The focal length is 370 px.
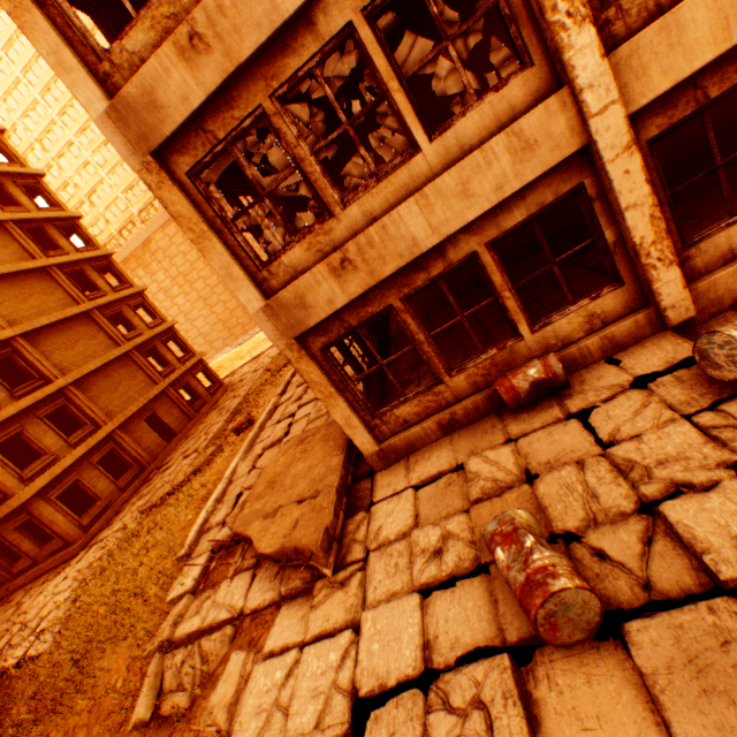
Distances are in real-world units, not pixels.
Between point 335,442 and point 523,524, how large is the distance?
452cm

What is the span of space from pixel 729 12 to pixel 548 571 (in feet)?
19.3

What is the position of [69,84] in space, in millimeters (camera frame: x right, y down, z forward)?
(-3671, -3487, 4527)

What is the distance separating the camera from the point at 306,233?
17.1 feet

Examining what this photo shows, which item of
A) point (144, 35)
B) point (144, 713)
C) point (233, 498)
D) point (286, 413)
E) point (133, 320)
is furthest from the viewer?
point (133, 320)

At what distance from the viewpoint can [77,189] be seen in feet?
184

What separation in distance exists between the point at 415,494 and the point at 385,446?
3.76 feet

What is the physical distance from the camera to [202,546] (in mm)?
8297

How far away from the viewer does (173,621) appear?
6523mm

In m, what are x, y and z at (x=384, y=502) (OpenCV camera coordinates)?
(0.24, 2.09, 5.73)

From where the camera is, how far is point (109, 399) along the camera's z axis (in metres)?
20.6

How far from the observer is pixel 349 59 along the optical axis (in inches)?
270

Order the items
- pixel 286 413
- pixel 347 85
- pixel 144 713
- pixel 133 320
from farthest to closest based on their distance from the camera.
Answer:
pixel 133 320 → pixel 286 413 → pixel 347 85 → pixel 144 713

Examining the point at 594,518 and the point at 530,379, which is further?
the point at 530,379

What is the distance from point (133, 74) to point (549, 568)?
694 centimetres

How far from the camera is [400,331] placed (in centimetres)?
1131

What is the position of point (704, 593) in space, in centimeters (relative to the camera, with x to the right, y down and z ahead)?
(251, 168, 275)

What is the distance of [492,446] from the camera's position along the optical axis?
5328 mm

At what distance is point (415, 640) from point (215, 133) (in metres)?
6.33

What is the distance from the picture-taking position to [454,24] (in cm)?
898

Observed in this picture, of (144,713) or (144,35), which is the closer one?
(144,35)

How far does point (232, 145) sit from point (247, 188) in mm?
2723

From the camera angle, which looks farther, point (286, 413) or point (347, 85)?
point (286, 413)
